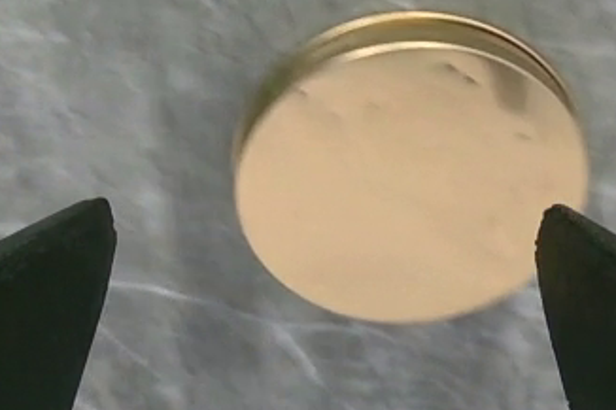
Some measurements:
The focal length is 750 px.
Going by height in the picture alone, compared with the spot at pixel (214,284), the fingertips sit higher.
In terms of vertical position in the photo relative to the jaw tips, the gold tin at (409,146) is further up.
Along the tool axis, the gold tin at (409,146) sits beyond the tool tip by 21 millimetres.
